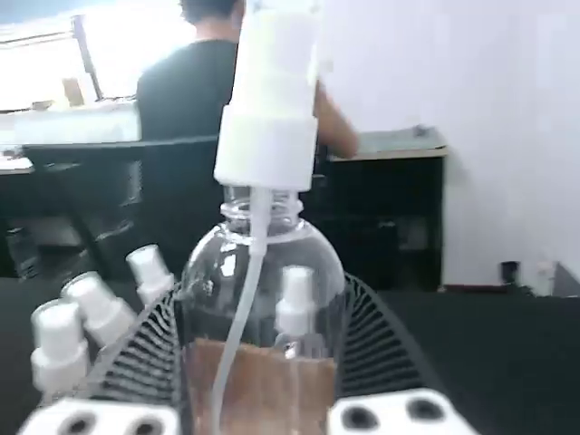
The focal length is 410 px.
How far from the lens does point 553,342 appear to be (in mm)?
361

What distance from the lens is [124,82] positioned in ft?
7.560

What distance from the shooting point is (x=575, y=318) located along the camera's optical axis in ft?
1.269

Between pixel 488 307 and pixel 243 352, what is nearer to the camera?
pixel 243 352

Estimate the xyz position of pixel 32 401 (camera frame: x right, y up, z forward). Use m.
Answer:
(-0.214, -0.159, 0.349)

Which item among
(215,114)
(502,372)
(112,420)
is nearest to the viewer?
(112,420)

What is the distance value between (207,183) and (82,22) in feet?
6.685

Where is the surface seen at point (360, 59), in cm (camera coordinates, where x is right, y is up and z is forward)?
(28.7, 58.4, 155.8)

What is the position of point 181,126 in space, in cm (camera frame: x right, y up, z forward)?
(-19.9, 17.0, 80.1)

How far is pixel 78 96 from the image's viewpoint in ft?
7.703

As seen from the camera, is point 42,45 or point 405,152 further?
point 42,45

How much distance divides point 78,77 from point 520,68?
2.184 meters

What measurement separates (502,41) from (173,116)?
3.582 ft

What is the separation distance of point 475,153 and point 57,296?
1.379m

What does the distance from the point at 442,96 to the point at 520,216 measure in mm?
507

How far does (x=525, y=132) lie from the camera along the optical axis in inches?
53.21

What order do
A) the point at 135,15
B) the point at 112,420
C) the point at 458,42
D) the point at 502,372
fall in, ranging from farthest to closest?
the point at 135,15, the point at 458,42, the point at 502,372, the point at 112,420

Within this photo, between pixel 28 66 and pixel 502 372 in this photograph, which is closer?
pixel 502 372

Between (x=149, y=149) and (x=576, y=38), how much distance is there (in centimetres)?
103.7

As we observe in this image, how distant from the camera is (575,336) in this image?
0.365 meters

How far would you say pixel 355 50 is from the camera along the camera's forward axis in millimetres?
1556

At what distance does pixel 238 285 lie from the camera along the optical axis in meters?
0.105

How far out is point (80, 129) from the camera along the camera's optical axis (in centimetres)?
210.5
